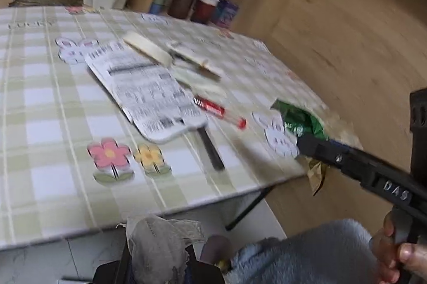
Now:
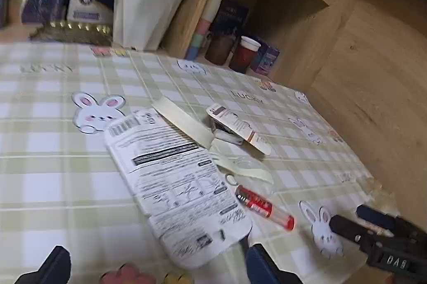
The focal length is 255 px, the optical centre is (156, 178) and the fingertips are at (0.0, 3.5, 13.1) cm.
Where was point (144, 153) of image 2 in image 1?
[117, 68]
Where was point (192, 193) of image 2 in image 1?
[156, 94]
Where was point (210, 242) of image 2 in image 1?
[172, 124]
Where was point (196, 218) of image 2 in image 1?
[160, 109]
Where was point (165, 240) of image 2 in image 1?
[137, 121]
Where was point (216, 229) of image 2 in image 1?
[176, 117]
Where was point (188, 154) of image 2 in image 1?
[151, 69]
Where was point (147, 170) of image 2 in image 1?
[119, 78]
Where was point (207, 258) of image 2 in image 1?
[170, 134]
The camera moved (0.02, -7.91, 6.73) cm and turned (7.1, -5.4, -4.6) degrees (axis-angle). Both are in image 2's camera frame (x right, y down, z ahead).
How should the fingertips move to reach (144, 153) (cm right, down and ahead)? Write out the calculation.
Same point in image 1: (117, 68)
Lens distortion: too large to triangulate
Depth by eye ≈ 24.2 cm
Right of the camera = (x - centre x) × depth / focal length = (144 - 156) × 24.2 / 255 = -1.1 cm
Down from the camera = (y - centre y) × depth / focal length = (153 - 178) × 24.2 / 255 = -2.4 cm
From the fingertips = (right, down, depth) - fingertips = (-1.1, -2.4, 24.2) - (0.0, 3.5, 13.1) = (-1.1, -5.9, 11.1) cm
Would the fingertips close on that exact spot? no
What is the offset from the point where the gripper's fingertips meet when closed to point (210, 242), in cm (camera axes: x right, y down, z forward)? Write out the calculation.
Same point in image 1: (172, 124)
Lens distortion: small
With the camera's turn undone = (172, 124) rotated by (-7.1, 5.4, 4.6) degrees = (199, 158)
Disparity in y = 158 - 242 = -84 px
Pixels from centre = 158 - 178 = -20 px
Depth = (focal length × move down - pixels from centre × move ahead) / disparity = (255 × (-7.91) - (-20) × 6.73) / (-84) = (-2017.05 - (-134.6)) / (-84) = -1882.45 / (-84) = 22.4 cm
Right of the camera ≈ 4.9 cm
Down from the camera ≈ 5.9 cm
From the fingertips = (right, down, depth) - fingertips = (4.9, 5.9, 22.4) - (0.0, 3.5, 13.1) = (4.9, 2.4, 9.3) cm
Would the fingertips close on that exact spot? no
